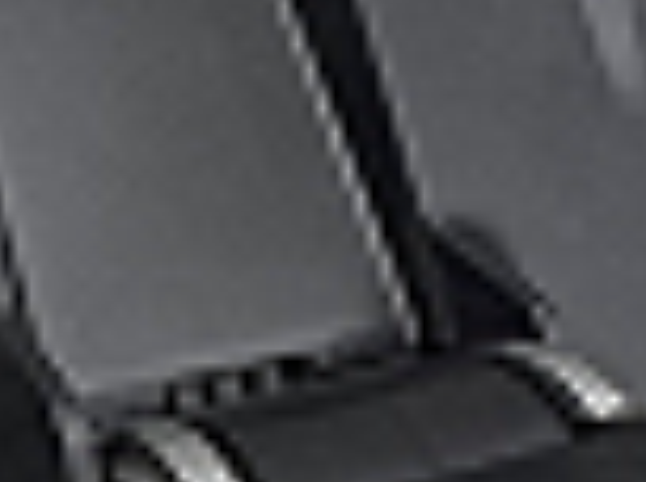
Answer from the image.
Prompt: The surface at x=563, y=158: more than 200 mm from the lens or not? (yes/no)
Response: Yes

Prompt: I want to know how far the surface at x=297, y=158 is from the camera.
Response: 550 mm

Prompt: How far does the surface at x=601, y=133 lie from the point of view of this shot?
Response: 597 mm

